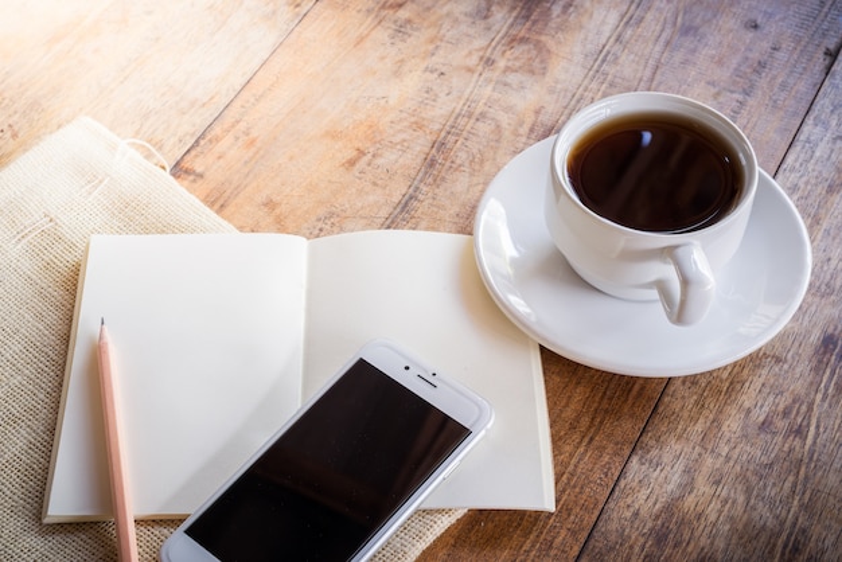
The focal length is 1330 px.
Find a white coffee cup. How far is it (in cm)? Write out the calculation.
Location: (642, 248)
Endpoints: (612, 97), (679, 323)
Span in pixels = √((679 − 612)² + (323 − 97)²) = 236 px
Real span ≈ 10.3 cm
Depth = focal length × real span ÷ span in pixels = 1330 × 10.3 ÷ 236 = 58.0 cm
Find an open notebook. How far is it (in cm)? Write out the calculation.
Location: (277, 352)
Endpoints: (67, 369), (536, 348)
Span in pixels = √((536 − 67)² + (369 − 348)²) = 469 px
Real span ≈ 21.8 cm
Depth = focal length × real span ÷ span in pixels = 1330 × 21.8 ÷ 469 = 61.8 cm
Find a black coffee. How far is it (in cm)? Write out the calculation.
Location: (655, 174)
Endpoints: (568, 162), (741, 184)
Span in pixels = √((741 − 568)² + (184 − 162)²) = 174 px
Real span ≈ 7.9 cm
Depth = focal length × real span ÷ span in pixels = 1330 × 7.9 ÷ 174 = 60.4 cm
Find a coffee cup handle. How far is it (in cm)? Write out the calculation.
Location: (687, 285)
Endpoints: (685, 324), (689, 244)
Span in pixels = √((689 − 685)² + (324 − 244)²) = 80 px
Real span ≈ 3.4 cm
Depth = focal length × real span ÷ span in pixels = 1330 × 3.4 ÷ 80 = 56.5 cm
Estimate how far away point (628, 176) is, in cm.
60.5
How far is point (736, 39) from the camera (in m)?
0.73
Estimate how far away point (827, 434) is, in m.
0.60
